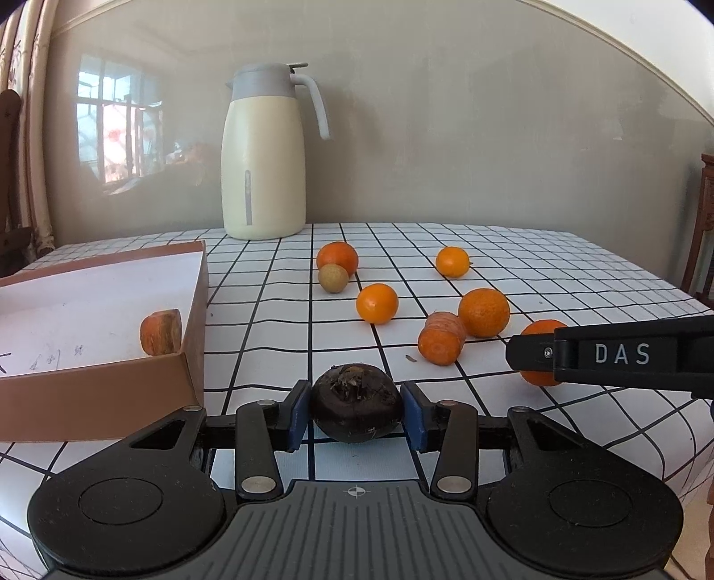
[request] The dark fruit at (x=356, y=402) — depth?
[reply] It's roughly 4.9 in from the lens.
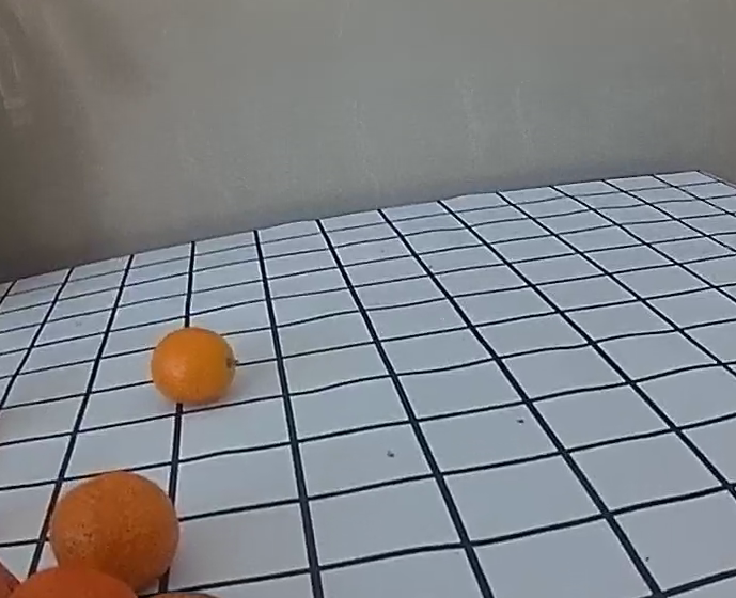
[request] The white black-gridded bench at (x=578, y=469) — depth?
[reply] It's roughly 10.4 in from the lens.
